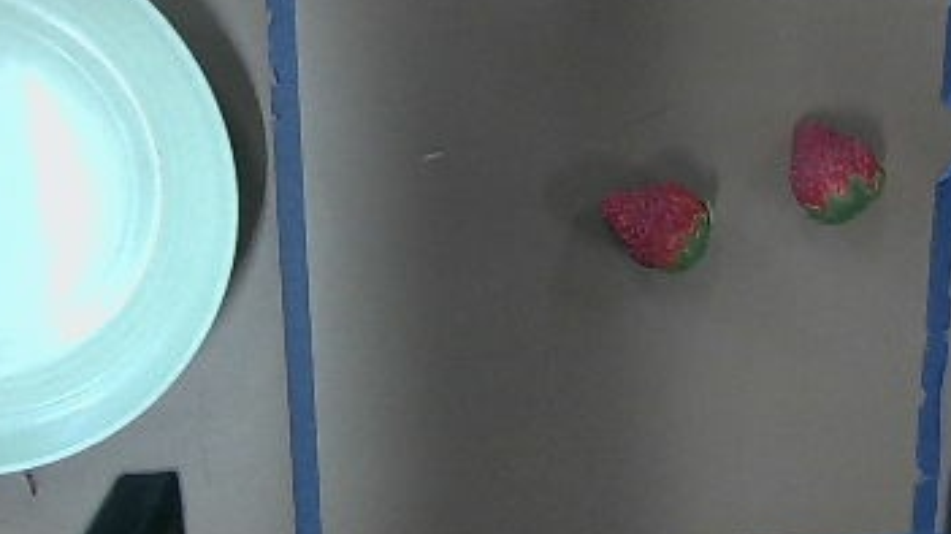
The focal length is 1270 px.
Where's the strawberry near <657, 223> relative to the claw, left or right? Aligning the TCP with the strawberry near <657, 223> requires a shift to the right.
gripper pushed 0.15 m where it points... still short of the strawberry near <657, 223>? yes
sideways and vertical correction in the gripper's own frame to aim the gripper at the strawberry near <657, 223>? The sideways and vertical offset from the gripper's axis to the strawberry near <657, 223> is 0.046 m right and 0.028 m down.
